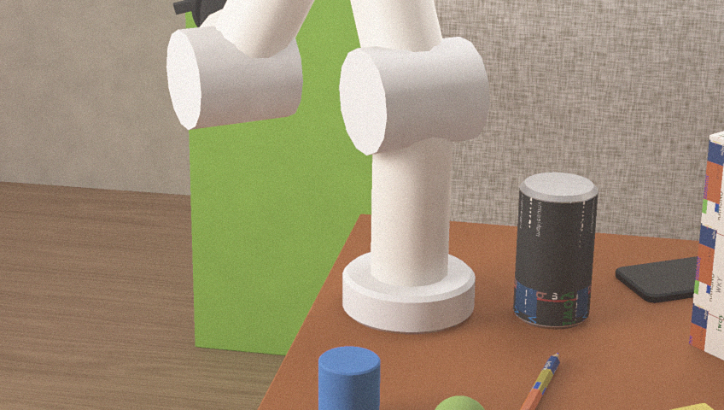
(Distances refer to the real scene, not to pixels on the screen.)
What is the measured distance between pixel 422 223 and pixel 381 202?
0.128 ft

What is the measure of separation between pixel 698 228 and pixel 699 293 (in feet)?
1.288

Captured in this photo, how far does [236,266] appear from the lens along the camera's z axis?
9.391 ft

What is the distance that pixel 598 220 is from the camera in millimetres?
1643

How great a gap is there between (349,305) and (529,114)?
1.353 feet

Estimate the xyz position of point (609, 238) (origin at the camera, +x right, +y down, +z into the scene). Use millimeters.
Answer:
(243, 33, 1486)

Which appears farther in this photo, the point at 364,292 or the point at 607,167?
the point at 607,167

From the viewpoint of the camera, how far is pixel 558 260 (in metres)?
1.263

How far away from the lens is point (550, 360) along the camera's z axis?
1.215 m

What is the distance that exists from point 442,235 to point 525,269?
7.6 centimetres

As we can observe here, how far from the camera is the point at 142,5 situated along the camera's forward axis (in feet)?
11.751

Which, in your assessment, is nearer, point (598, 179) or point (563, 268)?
point (563, 268)

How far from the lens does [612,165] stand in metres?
1.618

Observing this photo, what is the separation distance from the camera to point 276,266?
2847 millimetres

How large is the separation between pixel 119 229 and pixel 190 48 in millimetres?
2268

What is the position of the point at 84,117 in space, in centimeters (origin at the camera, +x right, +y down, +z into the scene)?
(-68.3, -21.5, 370.9)

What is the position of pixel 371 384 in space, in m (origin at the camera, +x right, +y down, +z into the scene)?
(0.007, 0.131, 1.098)

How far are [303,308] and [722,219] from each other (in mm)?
1717

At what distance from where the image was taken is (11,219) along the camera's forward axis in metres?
3.564

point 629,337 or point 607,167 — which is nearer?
point 629,337

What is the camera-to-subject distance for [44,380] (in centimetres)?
280.8
